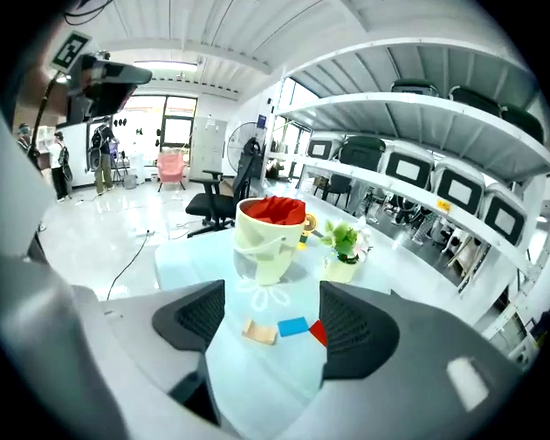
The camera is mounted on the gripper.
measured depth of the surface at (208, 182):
92.9 cm
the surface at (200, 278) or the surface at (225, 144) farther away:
the surface at (225, 144)
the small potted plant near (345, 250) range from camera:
32.7 cm
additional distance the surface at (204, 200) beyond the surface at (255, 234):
97.0 cm
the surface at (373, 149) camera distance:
62.2 cm
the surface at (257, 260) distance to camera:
29.3 cm
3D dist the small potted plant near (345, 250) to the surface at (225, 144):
419.2 cm
